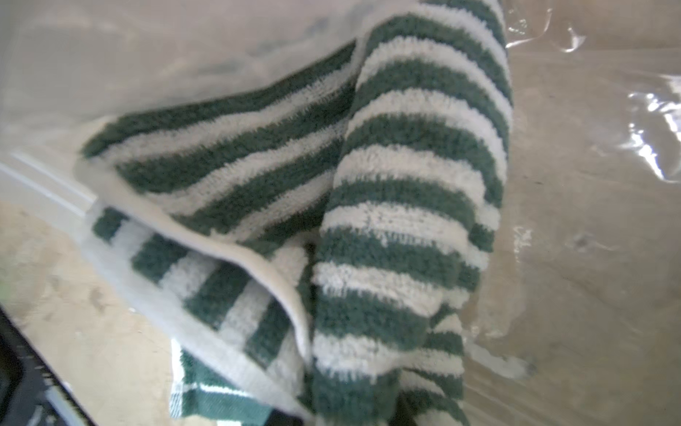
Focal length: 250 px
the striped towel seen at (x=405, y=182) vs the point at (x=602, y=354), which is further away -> point at (x=602, y=354)
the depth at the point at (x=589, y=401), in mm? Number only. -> 110
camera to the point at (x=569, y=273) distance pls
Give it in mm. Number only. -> 117
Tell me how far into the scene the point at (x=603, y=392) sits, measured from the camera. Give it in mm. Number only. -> 110
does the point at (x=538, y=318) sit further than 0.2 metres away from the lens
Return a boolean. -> False
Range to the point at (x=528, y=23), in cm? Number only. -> 13.4
